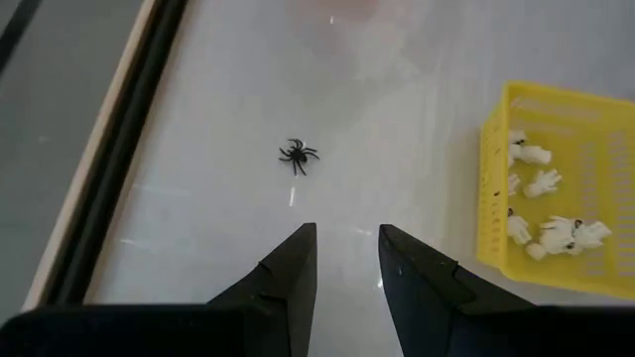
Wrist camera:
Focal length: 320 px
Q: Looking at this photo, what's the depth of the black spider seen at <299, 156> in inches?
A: roughly 11.1 inches
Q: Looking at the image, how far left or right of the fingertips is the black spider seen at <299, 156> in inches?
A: left by 1.2 inches
